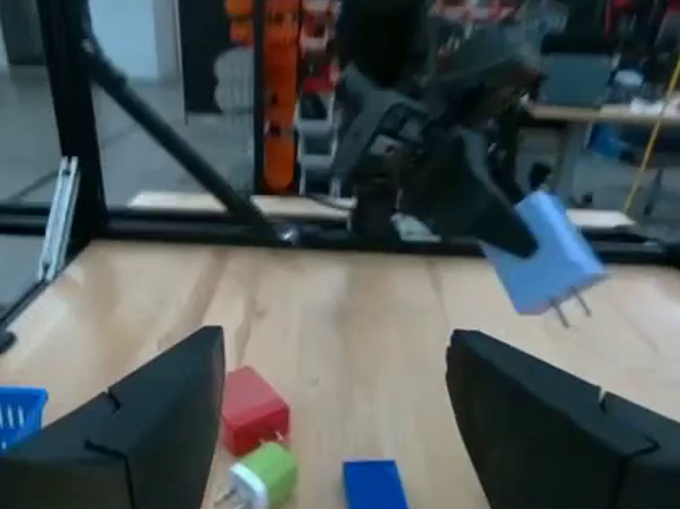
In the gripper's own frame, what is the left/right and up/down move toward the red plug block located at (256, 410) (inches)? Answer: left: 1.2 inches, down: 6.8 inches
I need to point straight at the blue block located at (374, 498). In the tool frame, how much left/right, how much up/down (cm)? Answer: right: 4.4 centimeters, down: 19.0 centimeters
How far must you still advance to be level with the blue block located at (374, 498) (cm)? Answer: 14.6 centimeters
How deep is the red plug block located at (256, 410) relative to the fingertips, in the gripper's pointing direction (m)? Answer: 0.208 meters
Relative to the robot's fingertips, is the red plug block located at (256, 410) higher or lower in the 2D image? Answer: lower
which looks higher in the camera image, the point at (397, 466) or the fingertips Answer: the fingertips
